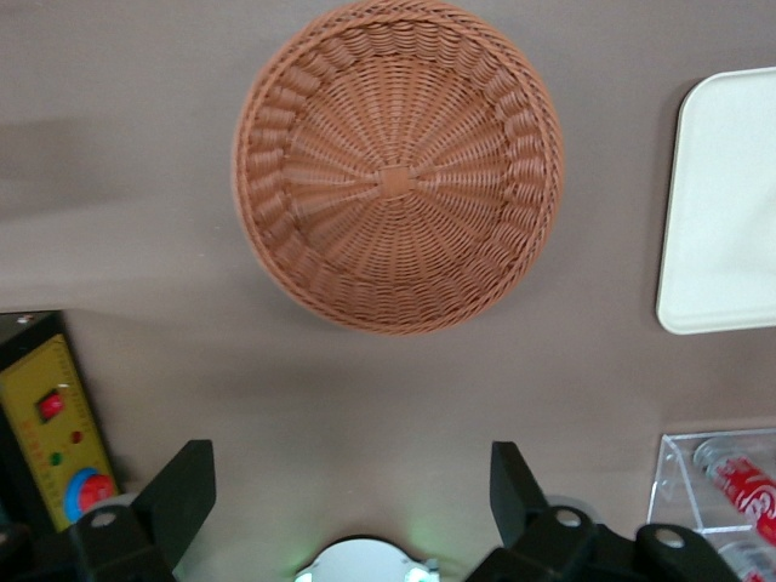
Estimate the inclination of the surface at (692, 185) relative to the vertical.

Approx. 88°

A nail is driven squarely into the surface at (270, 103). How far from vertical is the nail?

Approx. 60°

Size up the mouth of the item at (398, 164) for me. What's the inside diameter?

Approx. 27.1 cm

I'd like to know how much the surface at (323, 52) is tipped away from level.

Approx. 62°

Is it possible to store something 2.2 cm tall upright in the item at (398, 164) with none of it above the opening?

Yes

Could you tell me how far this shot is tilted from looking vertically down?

Approx. 21°

